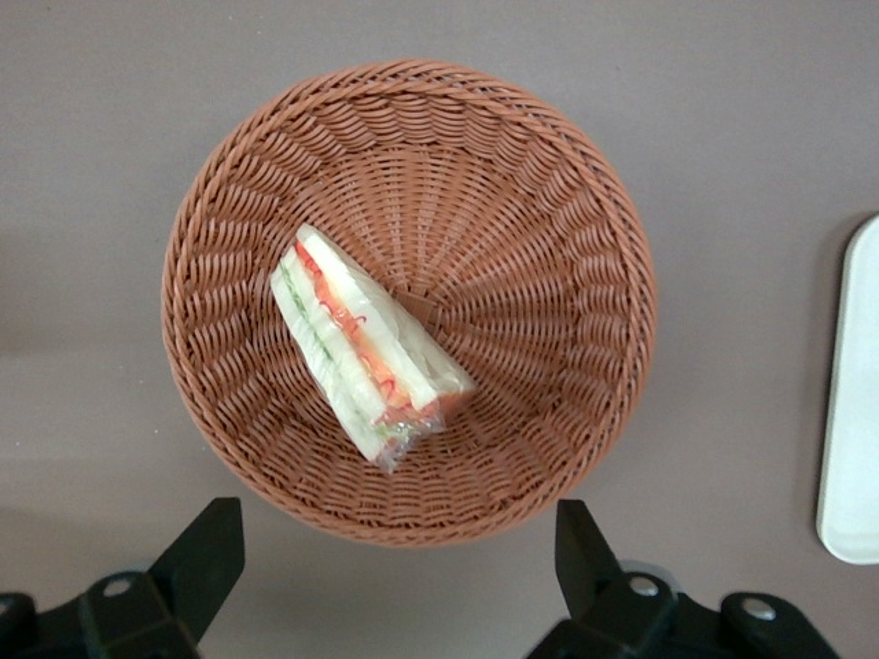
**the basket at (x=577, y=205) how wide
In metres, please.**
0.290 m

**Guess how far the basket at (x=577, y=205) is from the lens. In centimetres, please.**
31.5 cm

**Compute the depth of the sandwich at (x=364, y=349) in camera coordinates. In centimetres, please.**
27.2 cm

